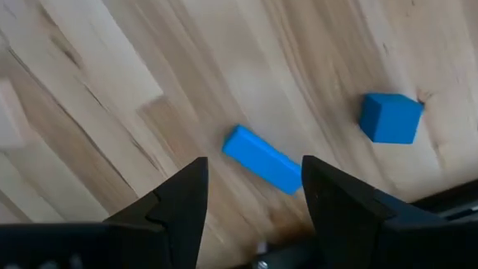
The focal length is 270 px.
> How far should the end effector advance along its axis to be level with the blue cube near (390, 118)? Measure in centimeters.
Still 8.3 cm.
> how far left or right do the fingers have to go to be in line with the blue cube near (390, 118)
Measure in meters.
0.100 m right, more or less.
